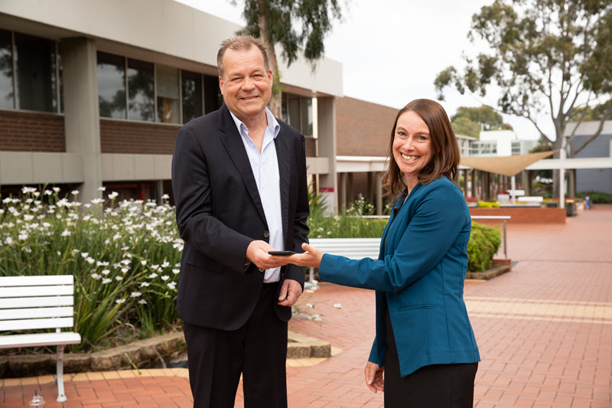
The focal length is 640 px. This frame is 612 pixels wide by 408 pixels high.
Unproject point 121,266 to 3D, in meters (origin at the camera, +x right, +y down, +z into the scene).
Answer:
(-1.74, 0.59, 6.01)

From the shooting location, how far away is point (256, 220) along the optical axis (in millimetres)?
2502

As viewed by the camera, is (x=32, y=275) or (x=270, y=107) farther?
(x=270, y=107)

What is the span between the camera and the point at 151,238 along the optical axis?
21.7 feet

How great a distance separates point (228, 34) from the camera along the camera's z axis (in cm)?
1897

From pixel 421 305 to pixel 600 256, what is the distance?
1591cm

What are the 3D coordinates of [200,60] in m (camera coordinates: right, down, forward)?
(-2.90, -3.96, 17.58)

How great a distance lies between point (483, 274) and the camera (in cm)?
1202

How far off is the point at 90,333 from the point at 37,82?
9904mm

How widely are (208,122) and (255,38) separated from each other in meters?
0.41

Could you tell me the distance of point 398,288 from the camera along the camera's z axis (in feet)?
7.16

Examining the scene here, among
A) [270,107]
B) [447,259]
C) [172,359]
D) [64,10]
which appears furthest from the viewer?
[270,107]

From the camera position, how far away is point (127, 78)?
16203 mm

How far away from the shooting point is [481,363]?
5.88 m

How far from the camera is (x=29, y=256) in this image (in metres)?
5.82

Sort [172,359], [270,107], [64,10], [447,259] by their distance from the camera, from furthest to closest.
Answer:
[270,107]
[64,10]
[172,359]
[447,259]

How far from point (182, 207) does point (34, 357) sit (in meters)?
3.37

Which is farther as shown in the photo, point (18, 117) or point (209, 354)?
point (18, 117)

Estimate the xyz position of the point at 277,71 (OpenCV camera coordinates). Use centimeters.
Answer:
(-69, -320, 1541)

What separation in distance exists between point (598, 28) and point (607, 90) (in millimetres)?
3378

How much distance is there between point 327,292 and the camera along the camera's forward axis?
10.0 meters

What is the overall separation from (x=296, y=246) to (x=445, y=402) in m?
0.92

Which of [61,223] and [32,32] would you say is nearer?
[61,223]
